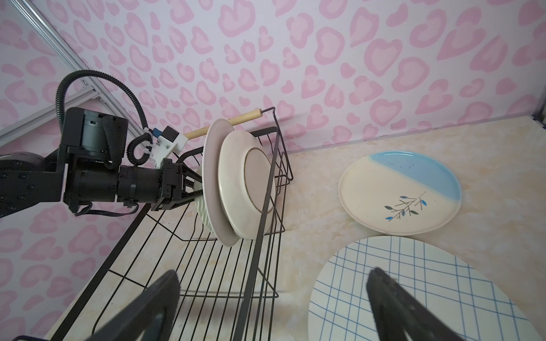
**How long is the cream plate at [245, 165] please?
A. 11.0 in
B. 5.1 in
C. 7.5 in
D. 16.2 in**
C

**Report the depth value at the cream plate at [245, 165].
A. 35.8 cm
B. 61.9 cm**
A

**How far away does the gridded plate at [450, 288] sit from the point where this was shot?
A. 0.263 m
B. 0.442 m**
A

